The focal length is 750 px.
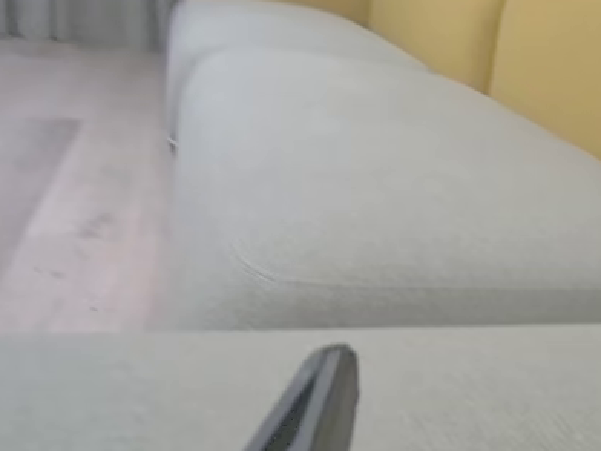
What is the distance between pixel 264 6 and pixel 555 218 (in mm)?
1781

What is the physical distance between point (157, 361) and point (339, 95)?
2.502ft

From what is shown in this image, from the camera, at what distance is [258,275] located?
567mm

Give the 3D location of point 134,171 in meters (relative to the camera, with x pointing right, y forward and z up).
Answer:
(-0.362, 1.874, 0.118)

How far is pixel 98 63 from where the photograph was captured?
3139mm

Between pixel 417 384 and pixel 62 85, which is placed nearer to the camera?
pixel 417 384

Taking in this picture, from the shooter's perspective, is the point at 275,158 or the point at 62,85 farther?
the point at 62,85

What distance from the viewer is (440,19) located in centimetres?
188.9

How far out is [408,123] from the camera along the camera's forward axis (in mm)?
939

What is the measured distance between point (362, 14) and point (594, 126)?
1658 millimetres

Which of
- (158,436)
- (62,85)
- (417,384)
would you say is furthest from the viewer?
(62,85)

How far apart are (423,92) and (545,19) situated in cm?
34.0

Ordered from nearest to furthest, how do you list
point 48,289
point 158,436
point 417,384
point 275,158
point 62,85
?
point 158,436, point 417,384, point 275,158, point 48,289, point 62,85

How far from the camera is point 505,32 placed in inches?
60.85

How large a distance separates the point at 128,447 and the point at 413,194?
17.30 inches

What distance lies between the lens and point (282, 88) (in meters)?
1.084

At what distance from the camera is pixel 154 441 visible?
0.916 ft

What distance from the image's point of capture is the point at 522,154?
866 millimetres

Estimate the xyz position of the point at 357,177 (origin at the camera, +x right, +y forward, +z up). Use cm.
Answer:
(5.3, 70.3, 4.4)

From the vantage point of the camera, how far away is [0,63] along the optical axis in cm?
287.0

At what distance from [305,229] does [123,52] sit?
2.971 m

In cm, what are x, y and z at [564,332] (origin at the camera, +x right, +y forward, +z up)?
(15.5, 42.6, -6.2)

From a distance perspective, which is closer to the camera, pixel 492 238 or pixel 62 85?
pixel 492 238
